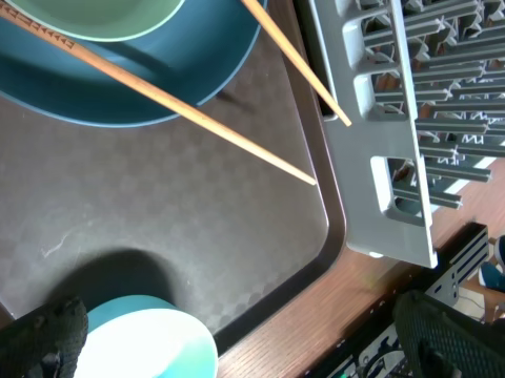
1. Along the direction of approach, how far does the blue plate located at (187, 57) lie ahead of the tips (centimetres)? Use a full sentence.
Ignoring sideways offset, the blue plate located at (187, 57) is ahead of the fingertips along the approach axis by 18.2 cm.
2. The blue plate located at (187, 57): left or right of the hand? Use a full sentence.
To grasp the blue plate located at (187, 57), the jaws have to slide left.
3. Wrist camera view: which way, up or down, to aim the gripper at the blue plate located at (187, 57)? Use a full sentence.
To aim directly at the blue plate located at (187, 57), the end effector must shift, in its own camera frame, up.
